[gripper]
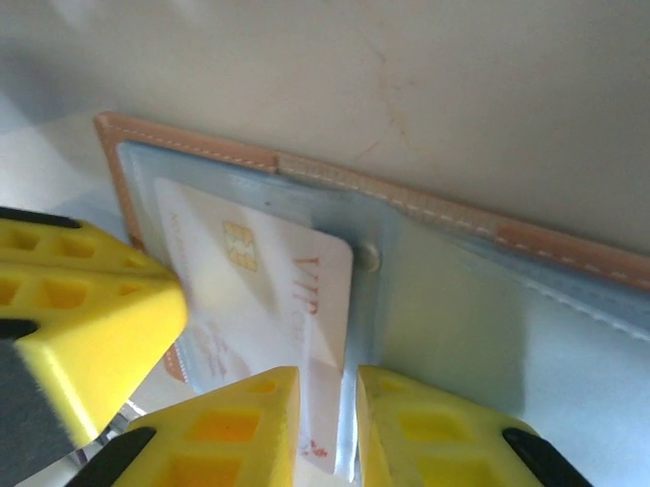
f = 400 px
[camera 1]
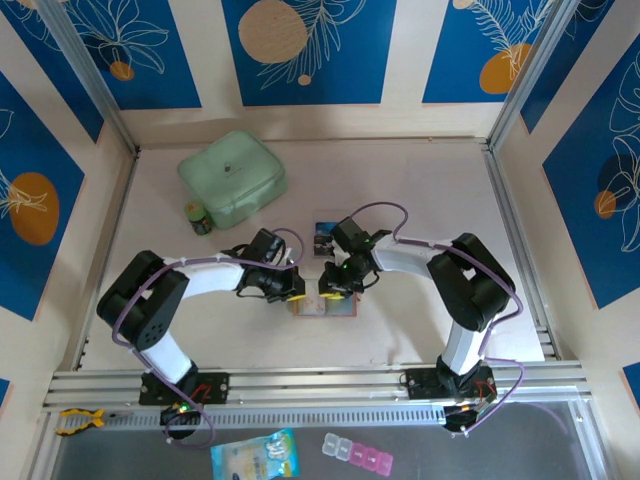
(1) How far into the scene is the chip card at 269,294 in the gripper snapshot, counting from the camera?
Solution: 9.5 cm.
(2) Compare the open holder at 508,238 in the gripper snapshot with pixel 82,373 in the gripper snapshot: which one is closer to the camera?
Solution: The open holder at 508,238 in the gripper snapshot.
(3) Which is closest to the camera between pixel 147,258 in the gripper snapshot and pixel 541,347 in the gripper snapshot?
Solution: Pixel 541,347 in the gripper snapshot.
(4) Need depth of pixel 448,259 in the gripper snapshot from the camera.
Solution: 6.8 cm.
